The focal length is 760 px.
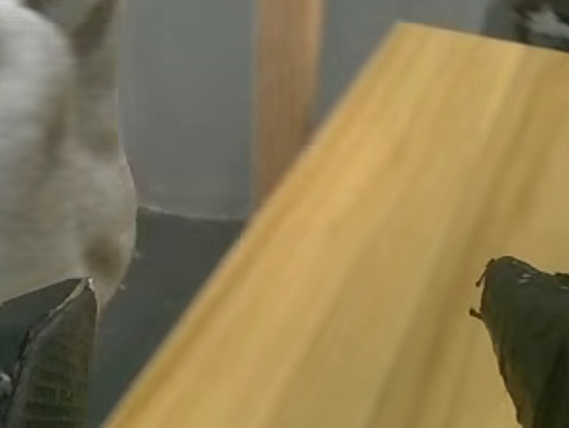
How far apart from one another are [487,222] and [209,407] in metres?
0.184

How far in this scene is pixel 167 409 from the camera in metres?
0.308

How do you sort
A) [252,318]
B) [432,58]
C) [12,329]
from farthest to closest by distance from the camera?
1. [432,58]
2. [252,318]
3. [12,329]

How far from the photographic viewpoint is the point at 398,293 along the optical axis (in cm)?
36.2

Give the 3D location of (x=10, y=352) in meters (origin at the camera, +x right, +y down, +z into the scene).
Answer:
(-0.027, 0.014, 0.072)

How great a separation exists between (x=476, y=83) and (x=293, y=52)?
0.126 meters

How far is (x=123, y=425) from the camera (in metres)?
0.303

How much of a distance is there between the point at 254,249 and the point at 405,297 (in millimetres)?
80

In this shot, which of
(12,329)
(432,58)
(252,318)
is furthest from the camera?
(432,58)

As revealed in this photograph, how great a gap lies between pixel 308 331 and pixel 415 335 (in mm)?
48

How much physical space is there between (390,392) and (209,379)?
7.7cm

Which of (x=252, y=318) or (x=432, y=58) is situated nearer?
(x=252, y=318)

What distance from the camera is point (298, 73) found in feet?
1.734

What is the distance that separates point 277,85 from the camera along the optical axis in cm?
53.5

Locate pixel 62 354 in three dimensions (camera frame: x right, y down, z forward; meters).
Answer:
(-0.025, 0.016, 0.082)

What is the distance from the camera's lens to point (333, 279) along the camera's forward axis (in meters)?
0.368

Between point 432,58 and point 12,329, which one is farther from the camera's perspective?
point 432,58

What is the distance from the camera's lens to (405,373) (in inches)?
12.76

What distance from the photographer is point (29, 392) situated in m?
0.070

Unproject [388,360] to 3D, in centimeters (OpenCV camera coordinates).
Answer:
(4.5, 6.4, 33.0)

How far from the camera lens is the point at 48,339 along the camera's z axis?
7.7 cm

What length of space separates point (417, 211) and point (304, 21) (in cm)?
16.8
